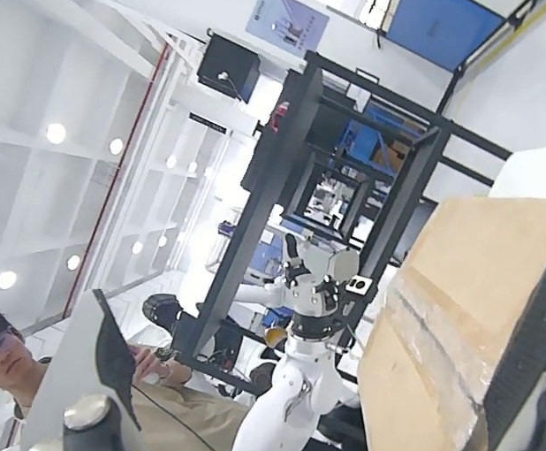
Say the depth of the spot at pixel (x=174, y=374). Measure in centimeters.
112.0 centimeters
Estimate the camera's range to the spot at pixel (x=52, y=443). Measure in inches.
3.2 inches
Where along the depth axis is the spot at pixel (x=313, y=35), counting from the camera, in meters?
3.618 meters
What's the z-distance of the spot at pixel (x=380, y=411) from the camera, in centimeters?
36.0 centimeters
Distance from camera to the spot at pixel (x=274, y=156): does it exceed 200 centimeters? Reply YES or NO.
NO
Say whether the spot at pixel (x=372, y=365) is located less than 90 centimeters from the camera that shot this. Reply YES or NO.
YES
